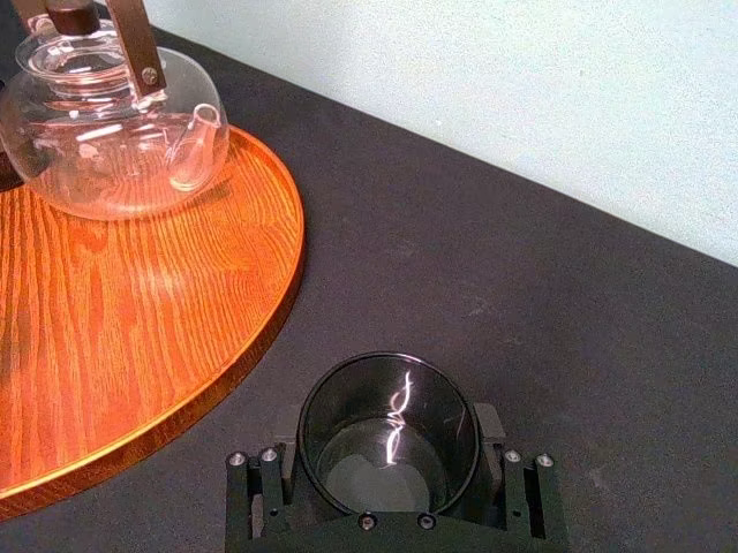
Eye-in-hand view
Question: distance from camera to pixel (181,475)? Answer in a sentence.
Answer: The z-distance from the camera to pixel (181,475) is 0.206 m.

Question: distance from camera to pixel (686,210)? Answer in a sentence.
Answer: The z-distance from the camera to pixel (686,210) is 0.319 m.

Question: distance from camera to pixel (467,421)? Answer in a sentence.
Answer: The z-distance from the camera to pixel (467,421) is 0.172 m.

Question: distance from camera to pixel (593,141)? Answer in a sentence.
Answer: The z-distance from the camera to pixel (593,141) is 0.331 m.

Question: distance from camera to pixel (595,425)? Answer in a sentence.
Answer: The z-distance from the camera to pixel (595,425) is 0.230 m.

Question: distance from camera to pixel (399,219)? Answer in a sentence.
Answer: The z-distance from the camera to pixel (399,219) is 0.334 m.

